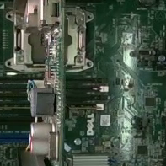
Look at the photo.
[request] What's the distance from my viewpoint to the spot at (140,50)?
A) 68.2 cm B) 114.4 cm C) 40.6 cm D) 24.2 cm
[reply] C
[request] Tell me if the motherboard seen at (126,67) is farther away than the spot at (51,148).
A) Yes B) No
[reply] A
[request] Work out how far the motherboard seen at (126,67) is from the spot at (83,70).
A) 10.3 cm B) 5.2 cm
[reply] B
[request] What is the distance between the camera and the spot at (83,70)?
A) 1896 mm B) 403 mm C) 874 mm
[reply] B
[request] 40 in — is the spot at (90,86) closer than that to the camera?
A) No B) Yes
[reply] B
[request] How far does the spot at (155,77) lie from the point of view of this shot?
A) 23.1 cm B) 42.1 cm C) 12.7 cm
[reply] B
